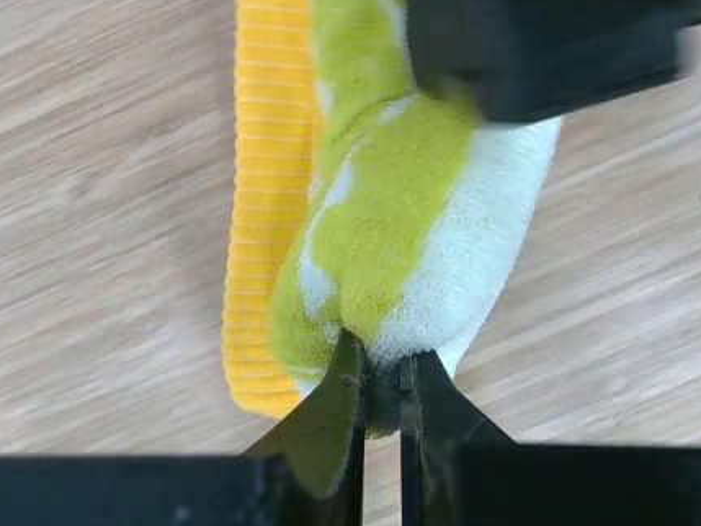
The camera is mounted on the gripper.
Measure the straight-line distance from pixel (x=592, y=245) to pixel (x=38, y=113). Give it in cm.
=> 15.1
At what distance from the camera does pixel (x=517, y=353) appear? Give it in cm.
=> 17.5
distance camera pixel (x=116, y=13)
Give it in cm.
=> 17.1
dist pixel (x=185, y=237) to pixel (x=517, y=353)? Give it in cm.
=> 9.6
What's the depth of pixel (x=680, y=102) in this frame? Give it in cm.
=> 16.4
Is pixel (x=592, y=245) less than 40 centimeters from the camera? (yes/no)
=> Yes.
